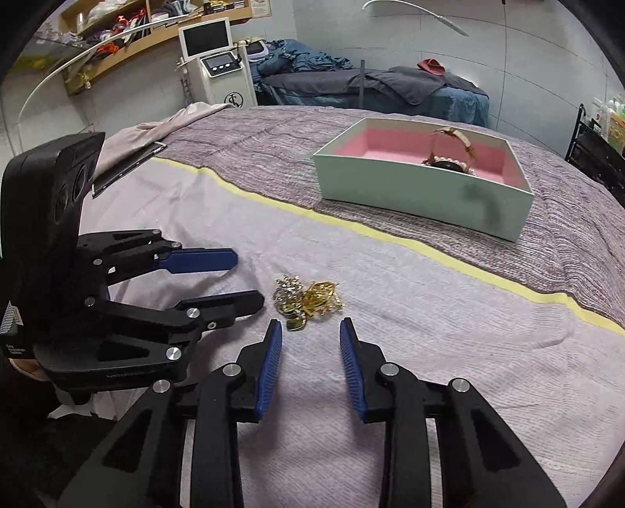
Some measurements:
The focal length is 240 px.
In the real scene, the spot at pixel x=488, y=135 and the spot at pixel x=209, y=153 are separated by 43.7 centimeters, point to point.
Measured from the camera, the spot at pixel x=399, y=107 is 71.6 centimeters away.
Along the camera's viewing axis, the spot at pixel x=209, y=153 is 37.1 centimeters out.
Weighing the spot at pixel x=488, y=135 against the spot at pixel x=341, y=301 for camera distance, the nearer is the spot at pixel x=341, y=301.
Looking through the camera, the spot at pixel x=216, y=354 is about 13.1 centimeters away.
